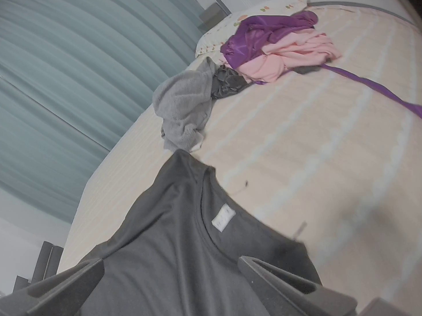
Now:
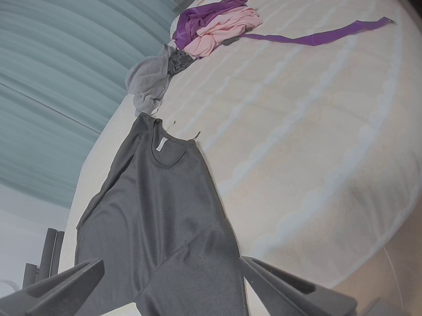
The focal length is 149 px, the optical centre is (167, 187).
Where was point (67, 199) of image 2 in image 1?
[67, 213]
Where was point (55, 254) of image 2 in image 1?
[48, 270]
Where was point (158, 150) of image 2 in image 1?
[217, 226]
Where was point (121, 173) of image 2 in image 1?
[143, 233]
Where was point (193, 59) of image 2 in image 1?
[247, 83]
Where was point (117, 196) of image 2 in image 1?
[137, 268]
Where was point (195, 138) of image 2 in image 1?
[300, 236]
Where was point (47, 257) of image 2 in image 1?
[40, 273]
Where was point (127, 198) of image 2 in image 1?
[158, 287]
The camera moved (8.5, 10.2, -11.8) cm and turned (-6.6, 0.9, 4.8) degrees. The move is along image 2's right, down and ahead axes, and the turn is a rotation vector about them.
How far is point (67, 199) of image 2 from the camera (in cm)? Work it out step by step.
Same point in image 1: (67, 213)
Lens distortion: too large to triangulate
Depth ≈ 226.2 cm
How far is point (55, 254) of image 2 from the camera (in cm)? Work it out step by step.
Same point in image 1: (48, 270)
Lens distortion: too large to triangulate
Depth ≈ 182.9 cm
